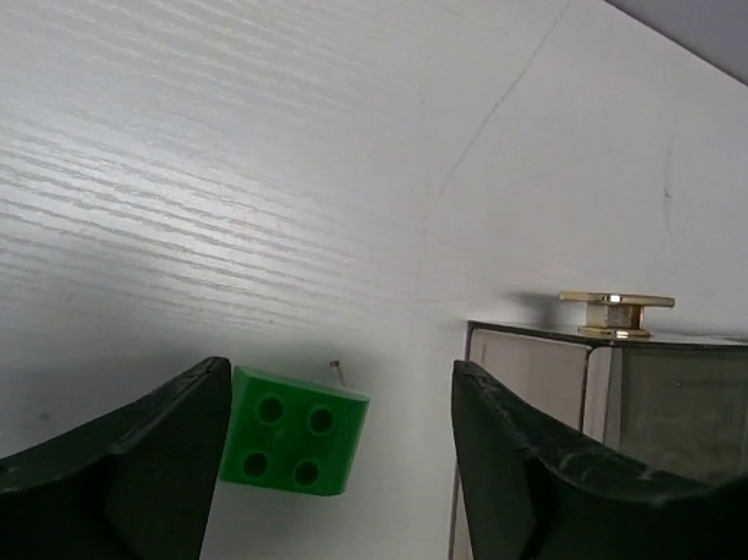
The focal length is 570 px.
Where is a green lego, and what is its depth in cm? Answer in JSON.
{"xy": [293, 432], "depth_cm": 16.9}
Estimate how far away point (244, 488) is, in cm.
18.5
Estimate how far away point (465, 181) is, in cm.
21.1
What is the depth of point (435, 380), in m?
0.211
